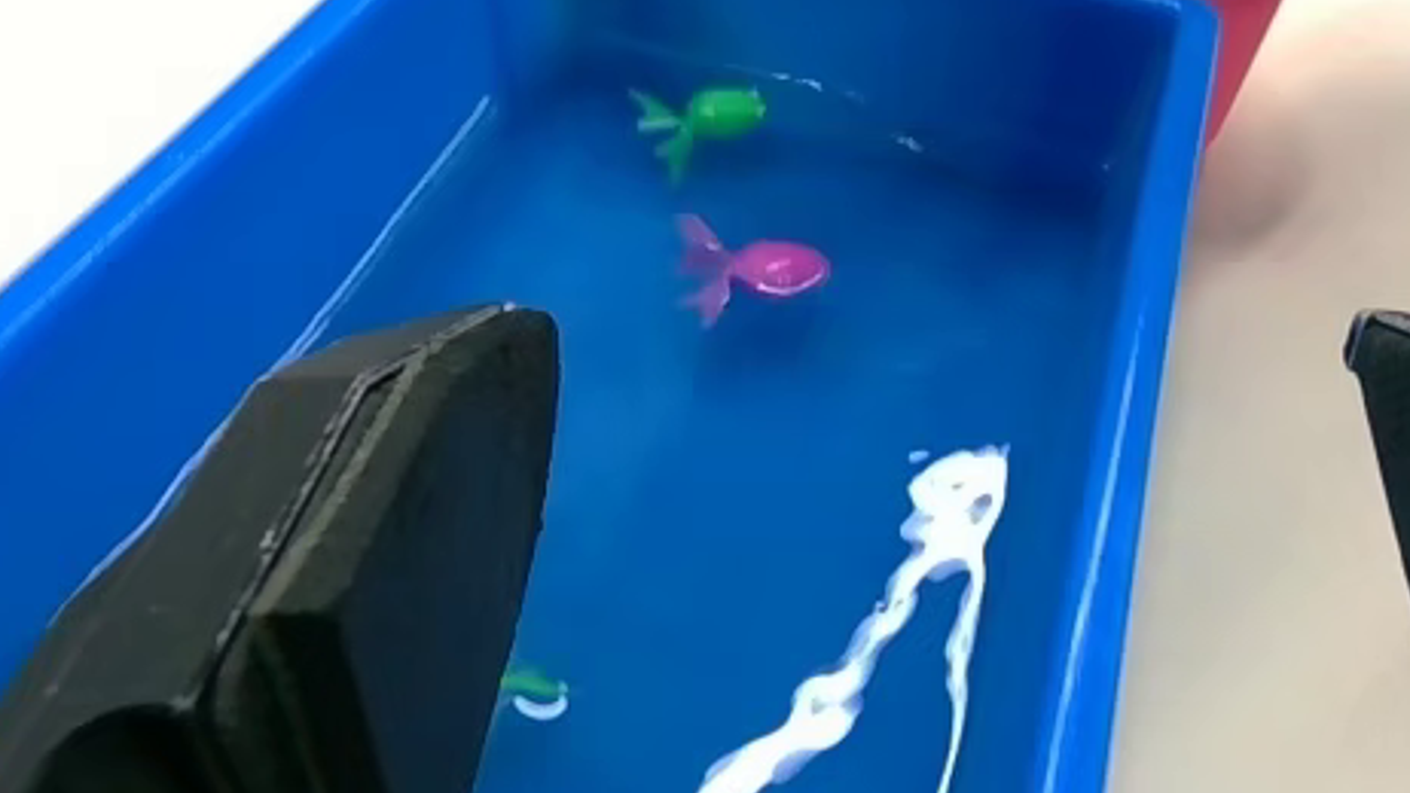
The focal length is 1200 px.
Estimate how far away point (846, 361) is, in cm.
26.4
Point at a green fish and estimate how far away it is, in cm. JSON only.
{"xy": [721, 111], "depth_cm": 31.2}
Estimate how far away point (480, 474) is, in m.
0.08
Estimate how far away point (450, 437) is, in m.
0.07
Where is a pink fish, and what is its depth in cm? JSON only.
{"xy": [782, 269], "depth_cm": 27.5}
